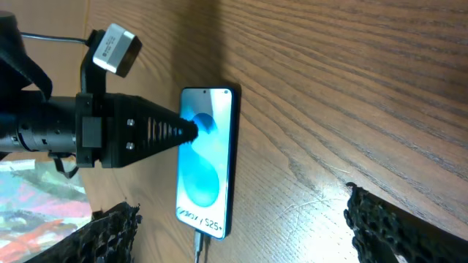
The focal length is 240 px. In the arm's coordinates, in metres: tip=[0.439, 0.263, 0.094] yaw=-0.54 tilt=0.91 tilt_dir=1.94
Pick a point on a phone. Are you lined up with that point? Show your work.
Phone: pixel (208, 103)
Where the gripper would land if lowered vertically: (336, 188)
Error right in the picture ≈ -0.123 m
Error up in the picture ≈ 0.075 m
Picture right, in the arm's axes = (cos(yaw), sin(yaw)) = (cos(-0.54), sin(-0.54)) = (0.858, -0.514)
Picture up, in the arm's axes = (-sin(yaw), cos(yaw)) = (0.514, 0.858)
Move = error right × picture right + error up × picture up = -0.123 × (0.858, -0.514) + 0.075 × (0.514, 0.858) = (-0.067, 0.128) m
New position = tip + move = (0.439, 0.263) + (-0.067, 0.128) = (0.372, 0.391) m
Distance to move = √((-0.067)² + 0.128²) = 0.144 m
Lined up (within 0.02 m)? 0.144 ≥ 0.02, so no
